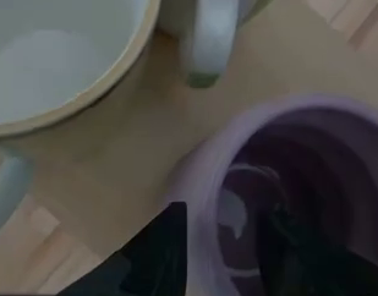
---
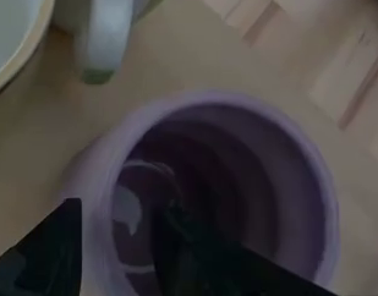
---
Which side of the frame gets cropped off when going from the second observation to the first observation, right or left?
right

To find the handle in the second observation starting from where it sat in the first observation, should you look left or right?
left

